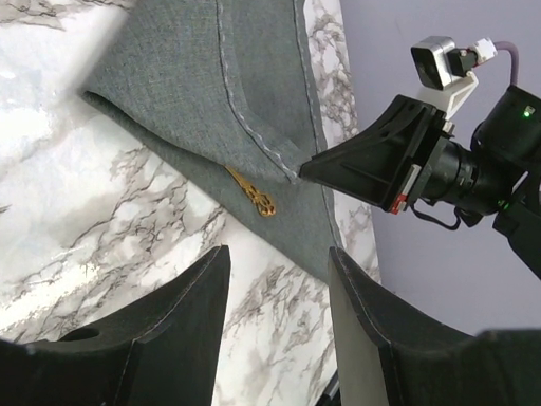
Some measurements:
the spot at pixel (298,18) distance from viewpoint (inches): 20.5
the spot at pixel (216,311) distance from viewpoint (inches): 4.7
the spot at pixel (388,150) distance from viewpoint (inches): 14.5
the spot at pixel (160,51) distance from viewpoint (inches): 12.0
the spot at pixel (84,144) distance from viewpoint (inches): 11.2
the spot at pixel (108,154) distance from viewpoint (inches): 11.9
